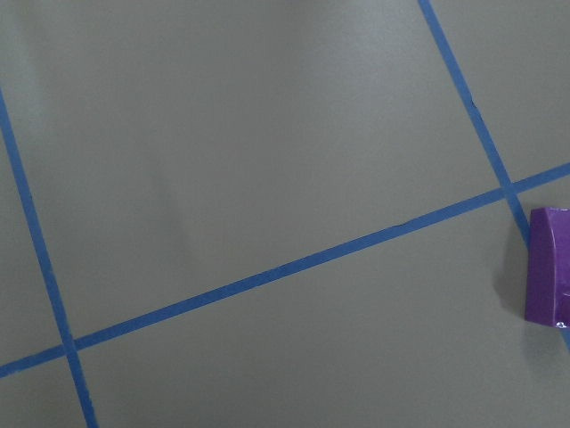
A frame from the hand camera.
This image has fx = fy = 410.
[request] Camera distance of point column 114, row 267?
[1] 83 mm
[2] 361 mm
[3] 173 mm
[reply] [2]
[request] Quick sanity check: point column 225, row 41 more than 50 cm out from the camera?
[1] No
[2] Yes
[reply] [1]
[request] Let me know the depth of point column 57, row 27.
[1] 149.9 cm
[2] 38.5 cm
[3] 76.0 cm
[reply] [2]
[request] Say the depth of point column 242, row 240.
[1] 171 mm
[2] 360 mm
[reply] [2]
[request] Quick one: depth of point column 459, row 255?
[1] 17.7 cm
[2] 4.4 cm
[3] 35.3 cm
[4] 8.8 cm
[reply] [3]
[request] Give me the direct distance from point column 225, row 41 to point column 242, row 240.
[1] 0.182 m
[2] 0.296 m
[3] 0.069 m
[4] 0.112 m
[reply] [1]
